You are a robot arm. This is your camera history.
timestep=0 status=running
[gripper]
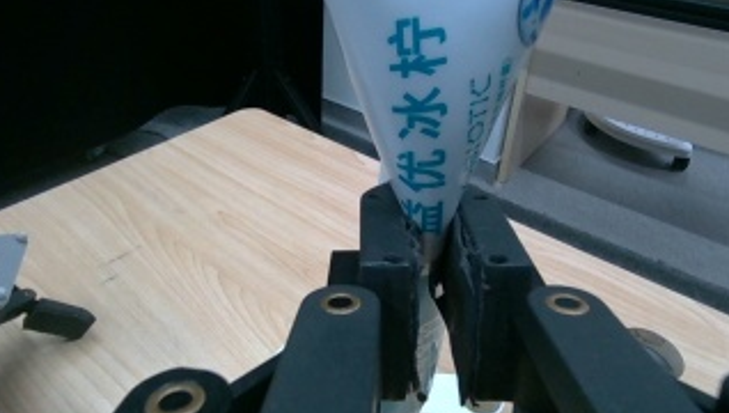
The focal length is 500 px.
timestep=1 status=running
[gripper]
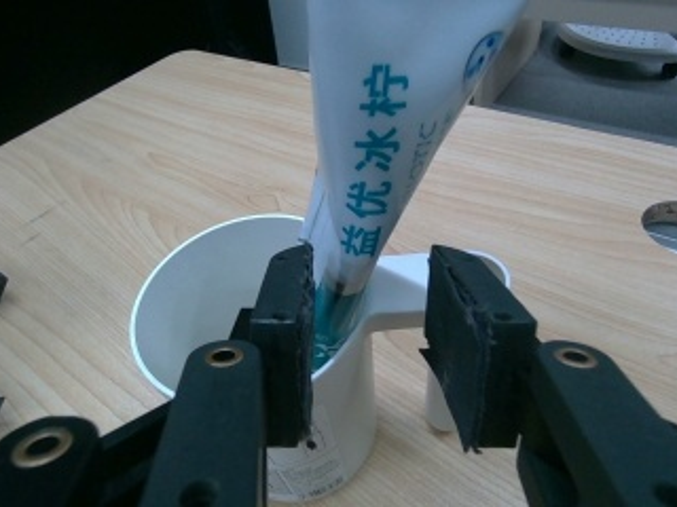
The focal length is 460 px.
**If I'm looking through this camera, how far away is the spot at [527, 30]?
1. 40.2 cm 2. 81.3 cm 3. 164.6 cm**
3.

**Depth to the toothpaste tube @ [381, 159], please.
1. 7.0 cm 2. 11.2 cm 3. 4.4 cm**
1.

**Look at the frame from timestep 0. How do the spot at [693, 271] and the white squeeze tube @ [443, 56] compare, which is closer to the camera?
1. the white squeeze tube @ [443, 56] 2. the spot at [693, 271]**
1.

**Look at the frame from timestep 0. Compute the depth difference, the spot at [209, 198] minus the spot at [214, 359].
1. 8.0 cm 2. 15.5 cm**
2.

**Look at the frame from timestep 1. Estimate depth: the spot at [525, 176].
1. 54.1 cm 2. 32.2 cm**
2.

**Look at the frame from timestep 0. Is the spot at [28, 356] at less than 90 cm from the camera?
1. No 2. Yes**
2.

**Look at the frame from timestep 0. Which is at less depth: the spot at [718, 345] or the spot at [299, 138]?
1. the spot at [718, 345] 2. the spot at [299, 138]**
1.

